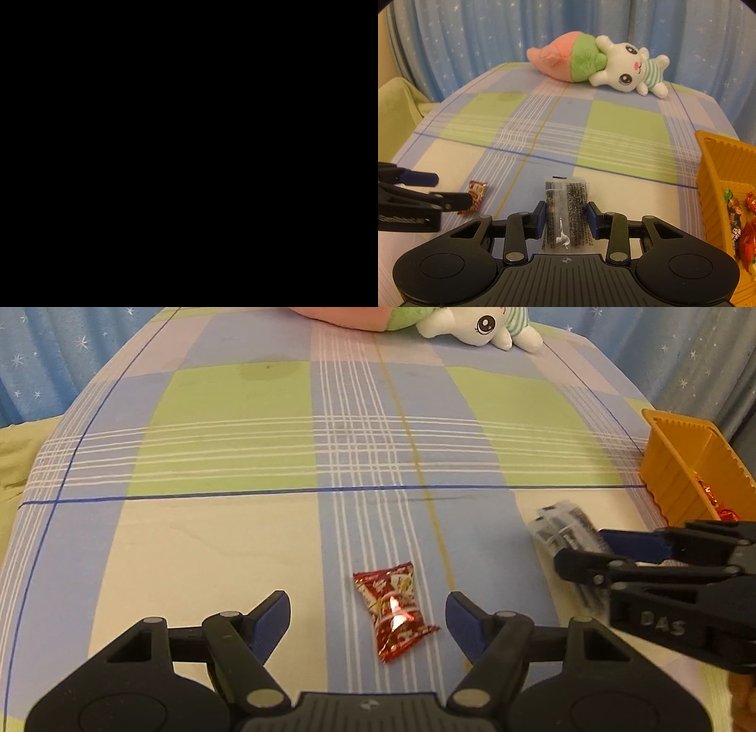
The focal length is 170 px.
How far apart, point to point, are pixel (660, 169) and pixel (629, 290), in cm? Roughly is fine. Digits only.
23
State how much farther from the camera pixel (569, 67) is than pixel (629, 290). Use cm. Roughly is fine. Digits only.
31
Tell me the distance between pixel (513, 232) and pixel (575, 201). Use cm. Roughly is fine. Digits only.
8
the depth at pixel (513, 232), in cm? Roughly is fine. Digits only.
7
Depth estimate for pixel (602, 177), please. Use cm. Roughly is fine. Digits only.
23
